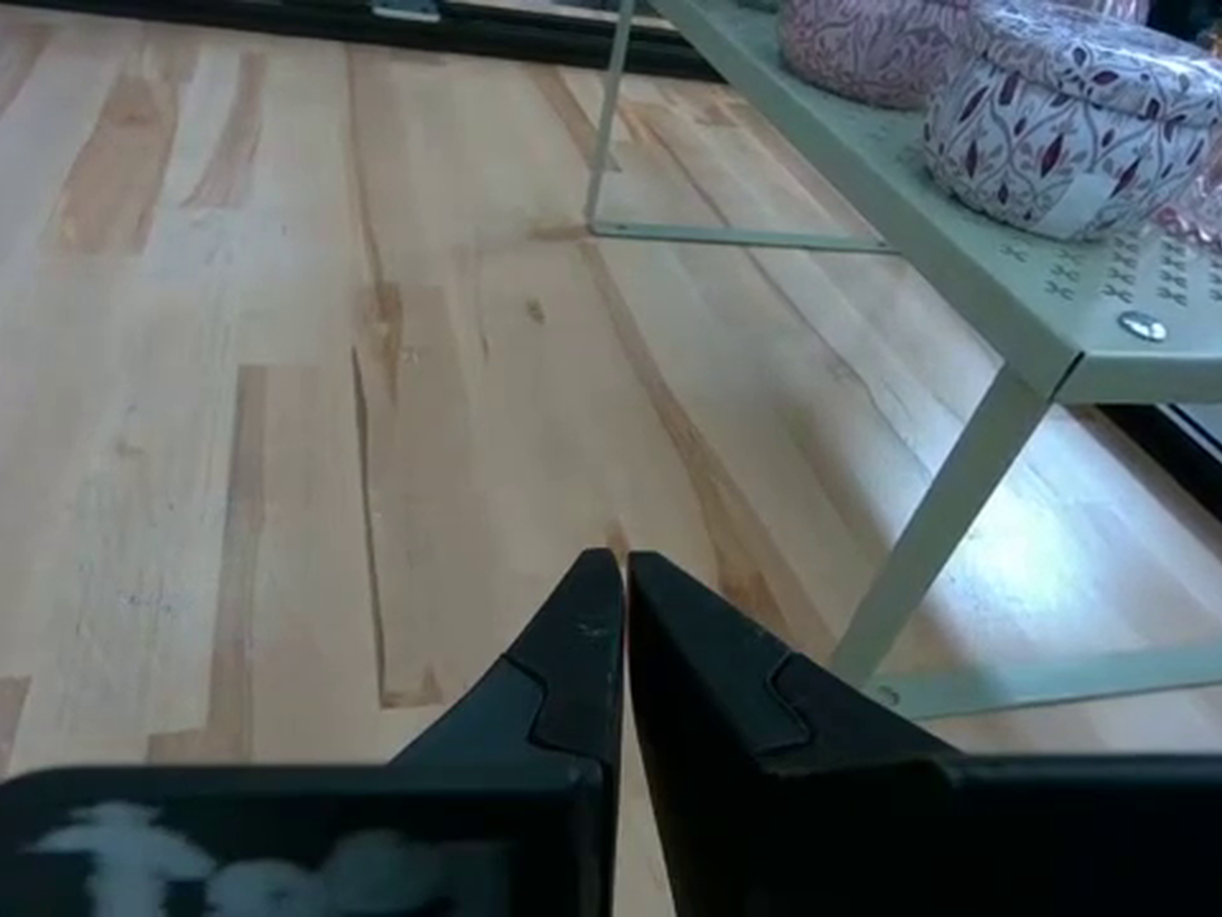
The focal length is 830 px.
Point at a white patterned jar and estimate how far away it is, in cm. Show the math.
Pixel: (1083, 103)
Opposite edges: (954, 78), (1194, 171)
Size in pixels = √((1194 − 954)² + (171 − 78)²) = 257 px
Physical size ≈ 5.4 cm
Depth = focal length × physical size / size in pixels = 830 × 5.4 / 257 = 17.4 cm
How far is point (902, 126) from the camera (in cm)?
24.1
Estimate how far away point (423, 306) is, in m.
0.37
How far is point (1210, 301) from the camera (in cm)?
18.5
